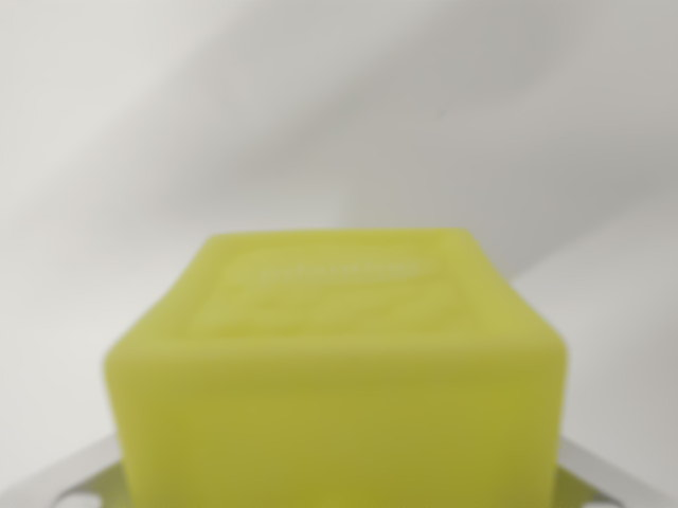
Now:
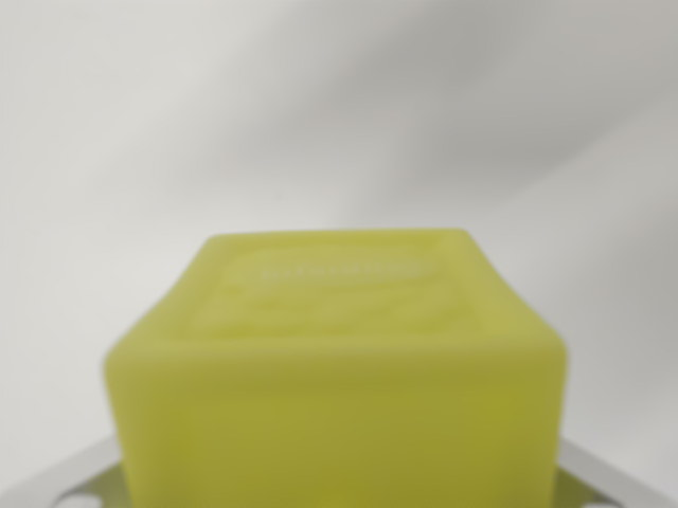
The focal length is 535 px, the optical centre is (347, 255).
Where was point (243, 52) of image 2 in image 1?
[196, 36]
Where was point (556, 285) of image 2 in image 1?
[634, 358]
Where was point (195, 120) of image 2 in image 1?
[130, 133]
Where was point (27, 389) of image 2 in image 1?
out of view
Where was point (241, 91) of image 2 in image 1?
[194, 93]
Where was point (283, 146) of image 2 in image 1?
[256, 170]
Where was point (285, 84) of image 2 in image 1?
[257, 82]
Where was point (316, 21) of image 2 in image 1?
out of view
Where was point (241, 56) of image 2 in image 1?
[193, 43]
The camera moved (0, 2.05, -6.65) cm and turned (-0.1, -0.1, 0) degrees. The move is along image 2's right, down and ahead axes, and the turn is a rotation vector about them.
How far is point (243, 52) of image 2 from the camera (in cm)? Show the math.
Match in image 1: (196, 36)
Lens distortion: small
With the camera's turn undone = (196, 36) rotated by (0.1, 0.1, 0) degrees = (197, 35)
Parallax in x = 197 - 243 = -46 px
Pixels from centre = 197 - 347 = -150 px
Depth = (focal length · move right - pixels from centre · move ahead) / parallax = (535 · 0 - (-150) · (-6.65)) / (-46) = (0 - 997.5) / (-46) = -997.5 / (-46) = 21.7 cm
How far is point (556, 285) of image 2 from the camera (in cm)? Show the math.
Match in image 1: (634, 358)
Lens distortion: small
With the camera's turn undone = (634, 358) rotated by (0.1, 0.1, 0) degrees = (635, 357)
Parallax in x = 635 - 556 = 79 px
Pixels from centre = 635 - 347 = 288 px
Depth = (focal length · move right - pixels from centre · move ahead) / parallax = (535 · 0 - 288 · (-6.65)) / 79 = (0 - (-1915.2)) / 79 = 1915.2 / 79 = 24.2 cm
